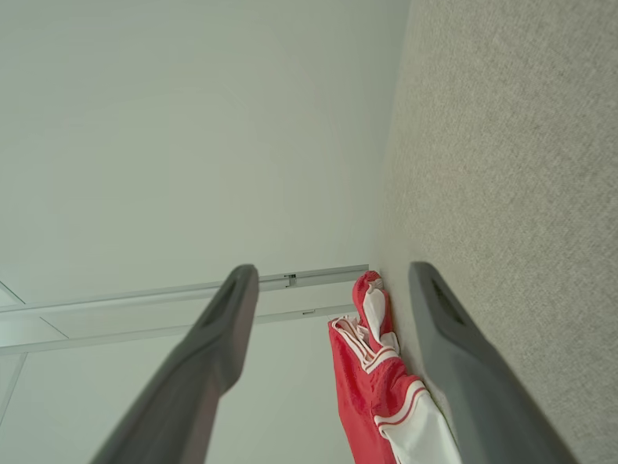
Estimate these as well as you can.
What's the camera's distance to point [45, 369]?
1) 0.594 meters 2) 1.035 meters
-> 2
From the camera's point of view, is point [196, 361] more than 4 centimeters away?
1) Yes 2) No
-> 1
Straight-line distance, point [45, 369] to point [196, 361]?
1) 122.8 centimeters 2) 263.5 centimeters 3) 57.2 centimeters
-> 1
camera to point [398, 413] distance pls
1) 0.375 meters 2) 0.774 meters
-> 1
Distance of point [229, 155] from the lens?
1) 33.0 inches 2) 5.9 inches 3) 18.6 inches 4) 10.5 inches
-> 1
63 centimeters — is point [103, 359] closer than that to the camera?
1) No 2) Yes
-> 1
